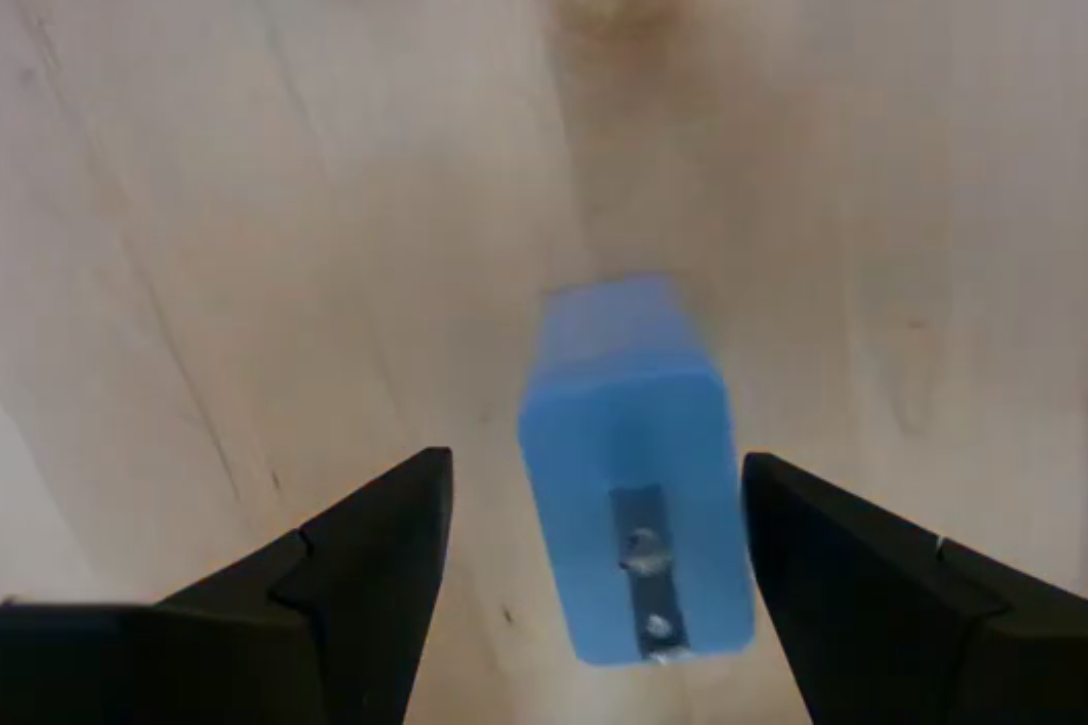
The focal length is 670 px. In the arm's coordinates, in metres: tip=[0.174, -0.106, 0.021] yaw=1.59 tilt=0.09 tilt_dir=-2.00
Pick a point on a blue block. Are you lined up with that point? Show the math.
Blue block: at (623, 418)
Where the gripper would land: (594, 478)
Offset right in the image ~ 0.003 m
Offset up in the image ~ 0.015 m
Image right, in the arm's axes = (cos(yaw), sin(yaw)) = (cos(1.59), sin(1.59)) = (-0.019, 1.000)
Image up, in the arm's axes = (-sin(yaw), cos(yaw)) = (-1.000, -0.019)
Move = offset right * image right + offset up * image up = 0.003 * (-0.019, 1.000) + 0.015 * (-1.000, -0.019) = (-0.015, 0.003) m
Goal = tip + move = (0.174, -0.106) + (-0.015, 0.003) = (0.159, -0.103) m
Length of the move = sqrt((-0.015)**2 + 0.003**2) = 0.015 m
Lined up (within 0.02 m)? 0.015 < 0.02, so yes
